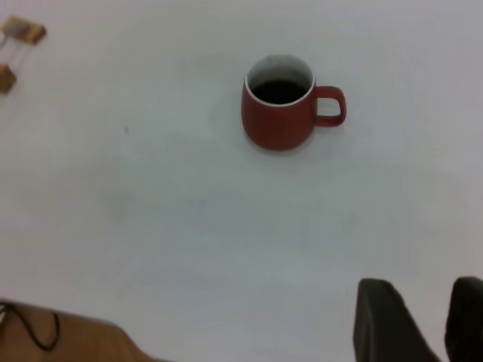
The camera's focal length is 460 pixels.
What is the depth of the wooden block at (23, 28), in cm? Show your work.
Actual size ≈ 3.4 cm
Opposite edges: (20, 40), (27, 20)
Apparent size = √((27 − 20)² + (40 − 20)²) = 21 px
Distance = focal length × actual size / apparent size = 460 × 3.4 / 21 = 74.5 cm
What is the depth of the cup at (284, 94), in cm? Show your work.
Actual size ≈ 11.0 cm
Opposite edges: (266, 57), (306, 138)
Apparent size = √((306 − 266)² + (138 − 57)²) = 90 px
Distance = focal length × actual size / apparent size = 460 × 11.0 / 90 = 56.2 cm
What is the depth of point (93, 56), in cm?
68.0
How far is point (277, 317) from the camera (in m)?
0.48
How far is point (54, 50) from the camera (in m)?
0.69
